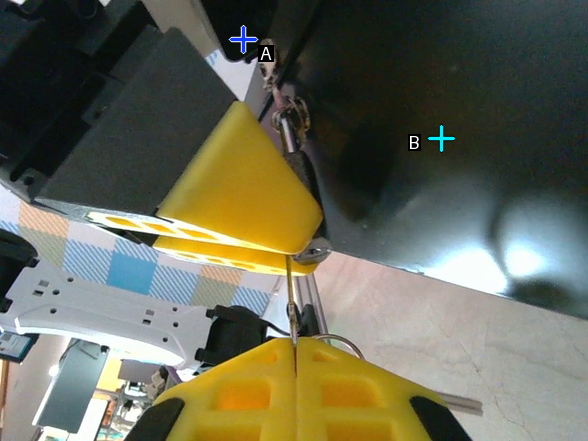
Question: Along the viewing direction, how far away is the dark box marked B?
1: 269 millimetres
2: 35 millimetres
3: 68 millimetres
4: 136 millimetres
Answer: 3

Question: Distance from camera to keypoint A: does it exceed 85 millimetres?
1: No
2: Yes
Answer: 2

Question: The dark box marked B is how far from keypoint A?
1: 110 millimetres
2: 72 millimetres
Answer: 1

